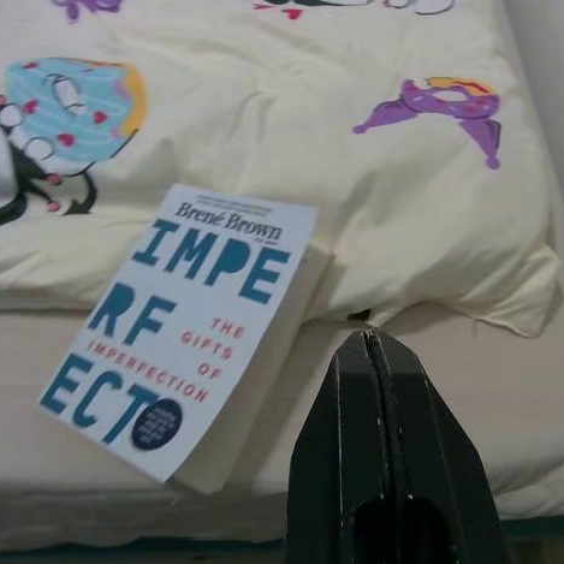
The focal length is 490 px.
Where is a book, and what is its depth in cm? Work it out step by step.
Position in the image: (161, 354)
Opposite edges: (121, 457), (274, 202)
Size in the image = √((274 - 121)² + (457 - 202)²) = 297 px
Physical size ≈ 19.5 cm
Distance = focal length × physical size / size in the image = 490 × 19.5 / 297 = 32.2 cm
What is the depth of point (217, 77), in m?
0.442
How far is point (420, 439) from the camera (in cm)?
7.3
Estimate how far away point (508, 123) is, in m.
0.416
